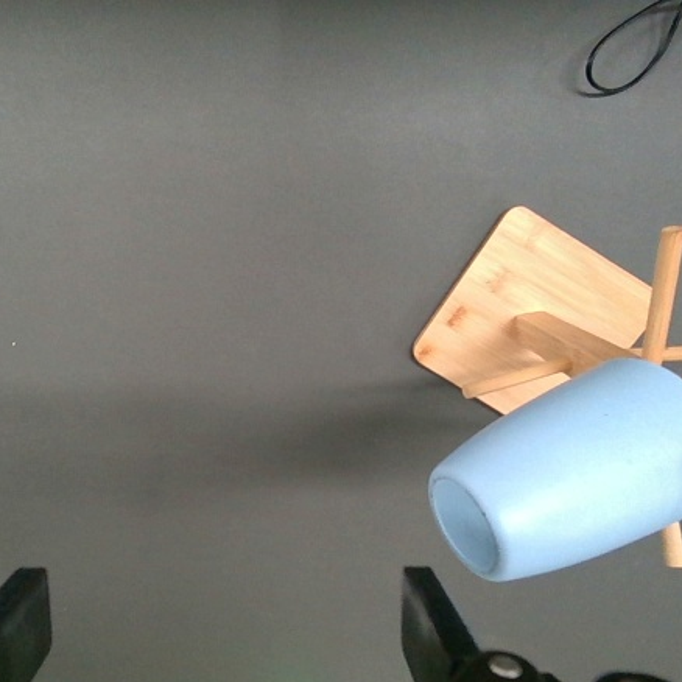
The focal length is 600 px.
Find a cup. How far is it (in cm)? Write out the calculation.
Position in the image: (617, 455)
Edges: (542, 398), (616, 547)
Size in the image = √((616 - 542)² + (547 - 398)²) = 166 px
Physical size ≈ 7.3 cm
Depth = focal length × physical size / size in the image = 600 × 7.3 / 166 = 26.4 cm
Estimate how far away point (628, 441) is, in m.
0.257
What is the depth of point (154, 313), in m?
0.587
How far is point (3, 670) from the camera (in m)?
0.126
